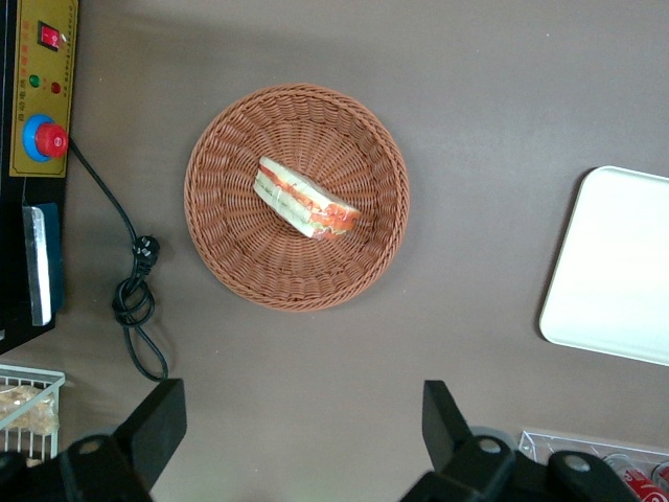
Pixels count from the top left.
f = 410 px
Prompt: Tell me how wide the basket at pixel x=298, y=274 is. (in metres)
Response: approx. 0.292 m

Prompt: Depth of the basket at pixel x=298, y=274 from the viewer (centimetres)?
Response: approx. 58.4 cm

